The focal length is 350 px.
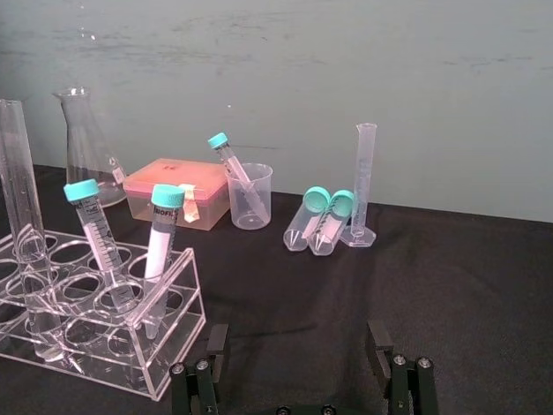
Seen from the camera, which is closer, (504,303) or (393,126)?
(504,303)

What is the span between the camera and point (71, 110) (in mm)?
433

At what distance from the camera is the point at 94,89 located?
843mm

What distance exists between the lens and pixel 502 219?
1.501 ft

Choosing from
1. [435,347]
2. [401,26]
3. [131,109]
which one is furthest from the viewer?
[131,109]

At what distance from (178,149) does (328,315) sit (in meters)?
0.653

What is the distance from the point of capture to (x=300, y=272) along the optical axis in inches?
14.66

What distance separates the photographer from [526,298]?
1.118 feet

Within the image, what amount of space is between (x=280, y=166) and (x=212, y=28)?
315mm

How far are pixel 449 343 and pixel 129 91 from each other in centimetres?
82.0

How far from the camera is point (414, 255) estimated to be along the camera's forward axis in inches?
15.69

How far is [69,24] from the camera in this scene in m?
0.778

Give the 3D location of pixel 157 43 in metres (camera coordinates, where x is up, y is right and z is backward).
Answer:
(0.350, -0.255, -0.738)

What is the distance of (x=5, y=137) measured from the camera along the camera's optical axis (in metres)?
0.228

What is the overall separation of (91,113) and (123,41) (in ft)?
1.314

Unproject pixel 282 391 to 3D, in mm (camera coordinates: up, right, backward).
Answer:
(-138, 5, -258)

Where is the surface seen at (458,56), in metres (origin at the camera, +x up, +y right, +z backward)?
(0.265, 0.318, -0.603)

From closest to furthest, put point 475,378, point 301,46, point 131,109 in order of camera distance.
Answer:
1. point 475,378
2. point 301,46
3. point 131,109

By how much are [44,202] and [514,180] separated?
32.57 inches

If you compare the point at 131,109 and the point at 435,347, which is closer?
the point at 435,347

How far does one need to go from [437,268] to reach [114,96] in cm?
80.5

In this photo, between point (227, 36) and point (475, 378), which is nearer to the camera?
point (475, 378)

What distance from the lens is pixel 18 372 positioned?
27.3cm
